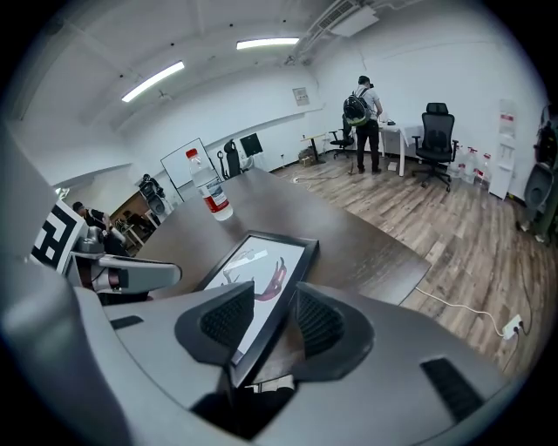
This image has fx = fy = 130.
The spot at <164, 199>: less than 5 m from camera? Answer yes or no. yes
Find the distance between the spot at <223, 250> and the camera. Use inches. 10.6 in
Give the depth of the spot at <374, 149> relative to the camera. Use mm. 1697 mm
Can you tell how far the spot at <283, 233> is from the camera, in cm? 25.3 cm
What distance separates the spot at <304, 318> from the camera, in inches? 3.5 in
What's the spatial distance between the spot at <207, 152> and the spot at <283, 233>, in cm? 382.6 cm
